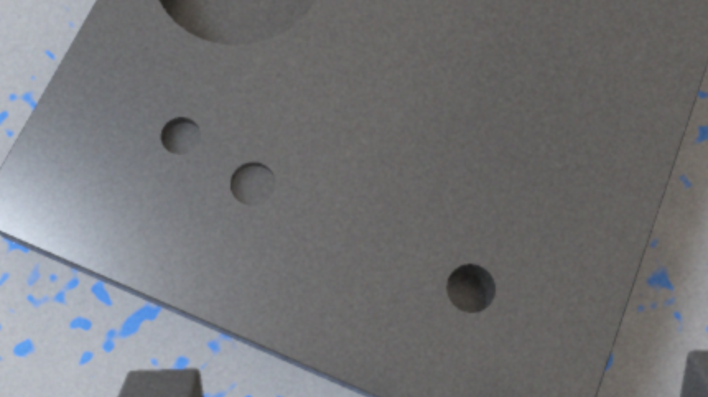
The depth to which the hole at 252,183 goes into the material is 4mm.
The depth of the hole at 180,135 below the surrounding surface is 4mm.
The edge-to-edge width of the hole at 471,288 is 13mm.
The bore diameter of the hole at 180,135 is 11mm.
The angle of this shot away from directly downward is 15°.
